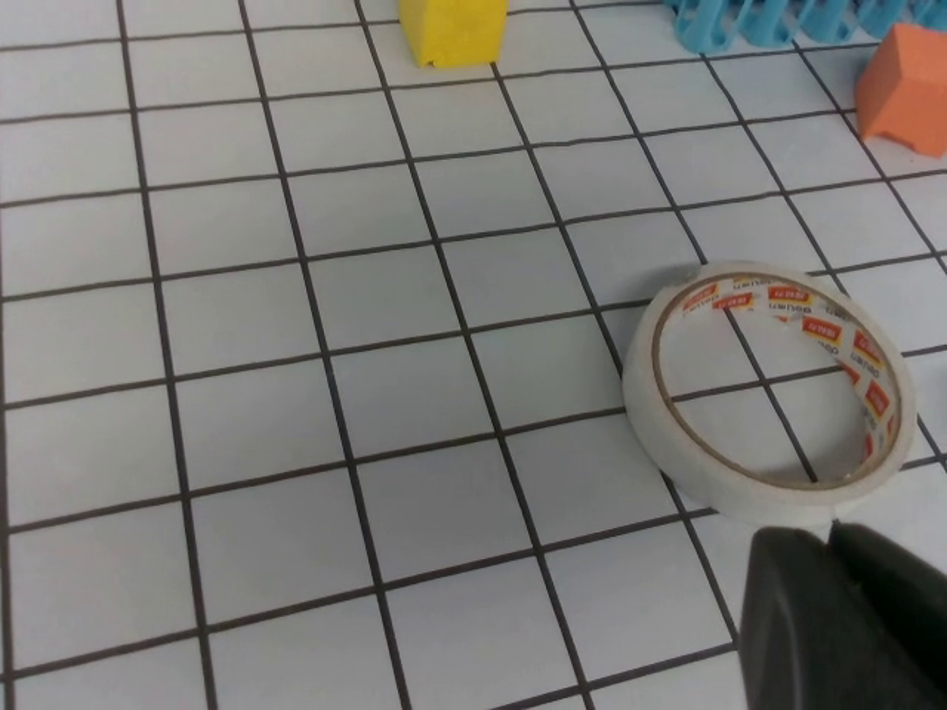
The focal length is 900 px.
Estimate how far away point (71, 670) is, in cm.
24.1
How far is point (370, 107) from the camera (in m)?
0.384
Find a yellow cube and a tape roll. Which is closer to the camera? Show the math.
Yellow cube: pixel (452, 33), depth ≈ 39.4 cm
Tape roll: pixel (774, 292), depth ≈ 34.1 cm
Comparison: 34.1 < 39.4
Closer: tape roll
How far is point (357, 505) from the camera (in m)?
0.280
